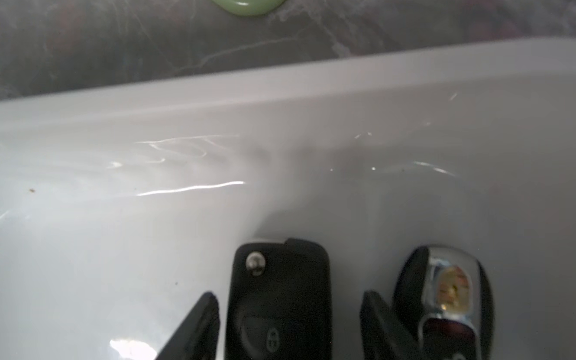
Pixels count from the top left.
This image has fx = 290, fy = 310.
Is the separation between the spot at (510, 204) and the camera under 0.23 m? Yes.
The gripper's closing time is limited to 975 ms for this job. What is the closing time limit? The closing time limit is 975 ms.
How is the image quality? Slightly blurry and grainy
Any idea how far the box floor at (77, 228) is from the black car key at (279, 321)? Estimated: 0.087 m.
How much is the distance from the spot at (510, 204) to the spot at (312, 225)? 0.071 m
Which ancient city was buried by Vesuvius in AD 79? Pompeii was buried by the eruption of Vesuvius in AD 79.
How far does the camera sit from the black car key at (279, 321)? 0.092 m from the camera.
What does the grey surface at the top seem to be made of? Marble or marble-patterned material
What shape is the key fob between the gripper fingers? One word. Rectangular
